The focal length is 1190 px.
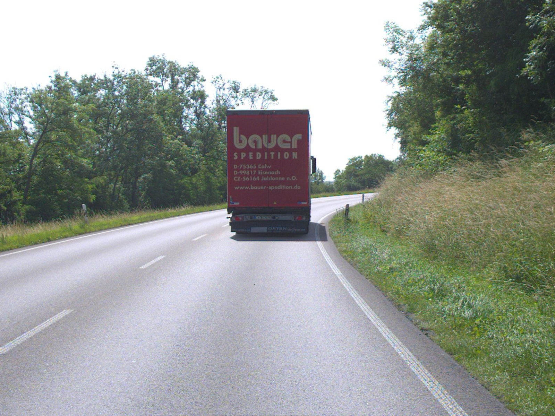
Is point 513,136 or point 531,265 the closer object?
point 531,265

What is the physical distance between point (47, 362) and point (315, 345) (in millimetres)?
2731

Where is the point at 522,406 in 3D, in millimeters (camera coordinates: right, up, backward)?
(1726, -1390, -8400)

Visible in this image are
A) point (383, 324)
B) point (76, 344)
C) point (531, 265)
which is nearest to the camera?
point (76, 344)

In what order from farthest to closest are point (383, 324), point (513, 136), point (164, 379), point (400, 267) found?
point (513, 136), point (400, 267), point (383, 324), point (164, 379)

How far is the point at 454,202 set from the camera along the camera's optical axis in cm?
2945

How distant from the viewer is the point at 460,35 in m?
32.5

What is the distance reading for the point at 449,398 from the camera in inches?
343

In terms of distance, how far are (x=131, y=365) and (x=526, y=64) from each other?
22.4 metres

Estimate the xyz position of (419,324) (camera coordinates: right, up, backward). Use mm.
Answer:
(1613, -1310, -13506)

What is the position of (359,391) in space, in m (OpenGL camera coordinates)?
(0.63, -1.39, -9.05)

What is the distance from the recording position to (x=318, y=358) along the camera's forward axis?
1073cm

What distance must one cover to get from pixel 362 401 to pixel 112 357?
3056mm

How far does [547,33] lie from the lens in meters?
33.0

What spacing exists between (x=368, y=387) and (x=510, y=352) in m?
1.84

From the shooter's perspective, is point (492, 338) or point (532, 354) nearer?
point (532, 354)

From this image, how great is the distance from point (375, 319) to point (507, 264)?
514 centimetres

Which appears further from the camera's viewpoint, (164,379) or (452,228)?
(452,228)

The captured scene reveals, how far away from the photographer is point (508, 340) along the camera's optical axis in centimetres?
1177

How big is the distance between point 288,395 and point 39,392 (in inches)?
73.1

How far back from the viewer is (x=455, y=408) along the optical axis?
838 centimetres

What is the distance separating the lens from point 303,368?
1012cm

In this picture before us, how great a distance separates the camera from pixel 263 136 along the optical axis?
118ft
